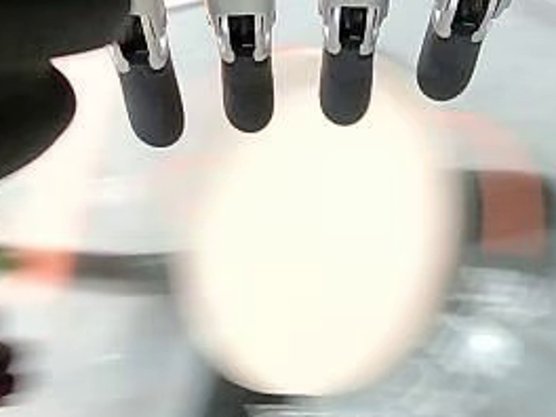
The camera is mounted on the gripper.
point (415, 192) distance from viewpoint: 335 mm
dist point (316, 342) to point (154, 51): 236 mm
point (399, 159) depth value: 347 mm
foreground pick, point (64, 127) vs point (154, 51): point (64, 127)
